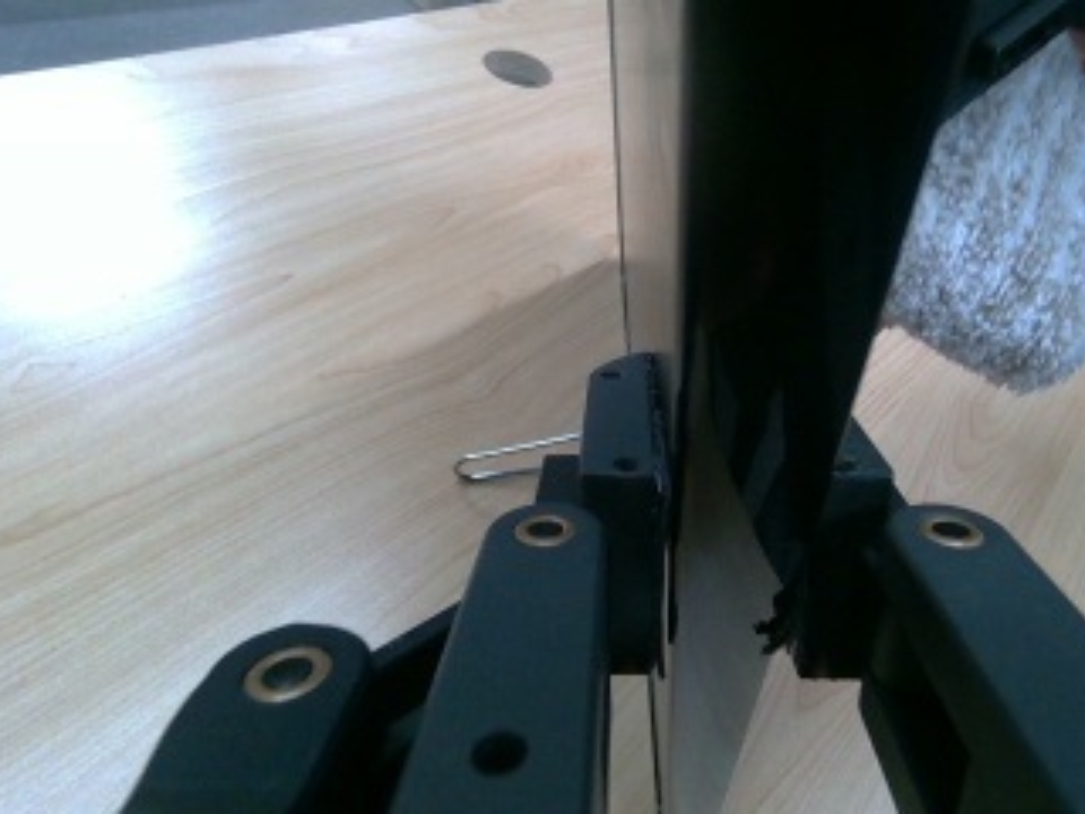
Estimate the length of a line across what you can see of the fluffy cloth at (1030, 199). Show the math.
Actual size ≈ 6.6 cm
Edges: (975, 366), (1077, 60)
Size in pixels = sqrt((1077 - 975)^2 + (366 - 60)^2) = 323 px
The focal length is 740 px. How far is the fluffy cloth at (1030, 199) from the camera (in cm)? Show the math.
Distance from the camera = focal length * actual size / size in pixels = 740 * 6.6 / 323 = 15.1 cm
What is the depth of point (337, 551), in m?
0.260
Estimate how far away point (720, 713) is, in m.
0.095
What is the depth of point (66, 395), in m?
0.267
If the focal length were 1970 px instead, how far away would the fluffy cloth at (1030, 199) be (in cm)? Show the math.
Distance from the camera = focal length * actual size / size in pixels = 1970 * 6.6 / 323 = 40.3 cm
